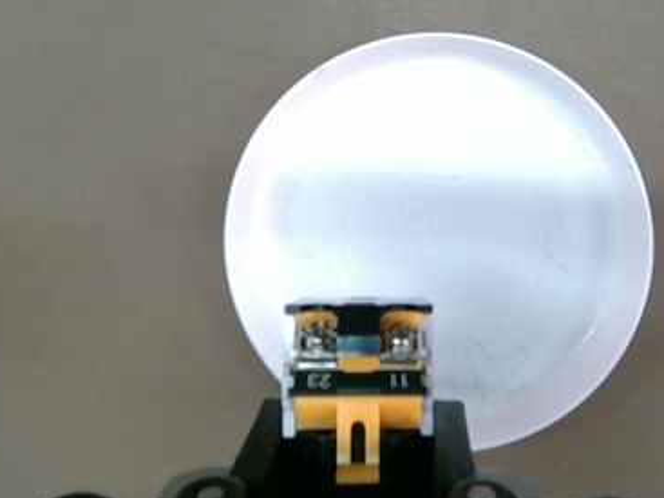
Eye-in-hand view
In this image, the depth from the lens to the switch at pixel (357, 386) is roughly 0.142 meters.
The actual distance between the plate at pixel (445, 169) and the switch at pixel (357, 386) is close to 0.175 meters.
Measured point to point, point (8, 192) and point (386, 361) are 0.276 meters apart.
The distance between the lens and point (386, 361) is 0.145 meters.
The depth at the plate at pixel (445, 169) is 0.299 meters.
